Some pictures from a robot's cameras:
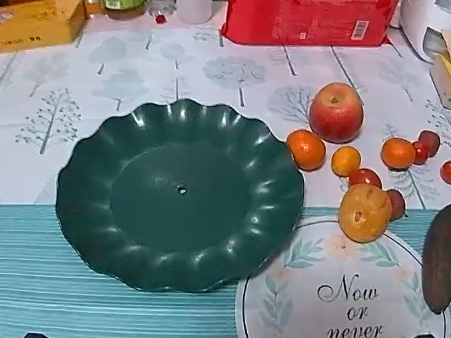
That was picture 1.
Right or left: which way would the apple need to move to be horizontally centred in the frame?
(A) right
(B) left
B
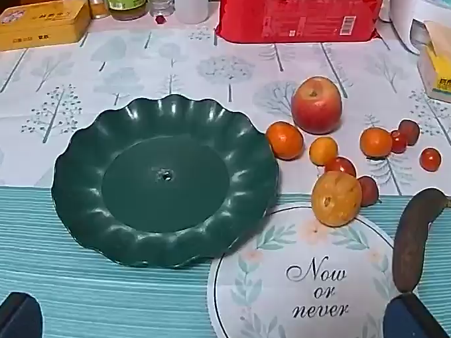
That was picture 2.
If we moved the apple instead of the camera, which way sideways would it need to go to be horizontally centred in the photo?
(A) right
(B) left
B
